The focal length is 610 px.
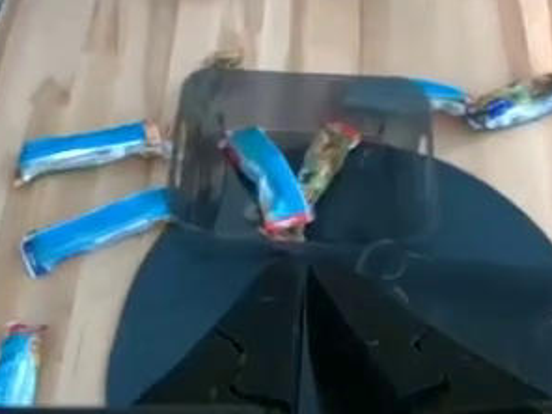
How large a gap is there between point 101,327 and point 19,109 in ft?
0.75

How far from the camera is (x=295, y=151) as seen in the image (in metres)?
0.53

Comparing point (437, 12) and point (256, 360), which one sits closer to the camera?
point (256, 360)

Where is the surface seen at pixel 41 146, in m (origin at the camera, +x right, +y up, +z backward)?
(-0.203, 0.053, -0.518)

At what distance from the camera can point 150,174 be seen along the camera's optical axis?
21.03 inches

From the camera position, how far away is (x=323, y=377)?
94mm

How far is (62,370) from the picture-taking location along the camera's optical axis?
465 millimetres

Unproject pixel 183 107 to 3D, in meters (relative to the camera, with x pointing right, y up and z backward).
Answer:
(-0.074, 0.080, -0.484)

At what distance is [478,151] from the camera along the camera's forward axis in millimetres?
551

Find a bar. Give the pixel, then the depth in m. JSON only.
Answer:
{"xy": [530, 97], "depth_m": 0.557}

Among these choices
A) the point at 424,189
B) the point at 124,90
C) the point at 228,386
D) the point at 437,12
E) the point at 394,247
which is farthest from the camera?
the point at 437,12

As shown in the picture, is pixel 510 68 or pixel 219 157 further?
pixel 510 68

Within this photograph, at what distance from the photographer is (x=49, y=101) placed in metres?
0.56

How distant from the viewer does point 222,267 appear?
0.50m

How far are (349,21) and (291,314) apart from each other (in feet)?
1.87

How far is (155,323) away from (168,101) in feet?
0.68

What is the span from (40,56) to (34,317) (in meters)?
0.26

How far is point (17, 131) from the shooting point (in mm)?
549
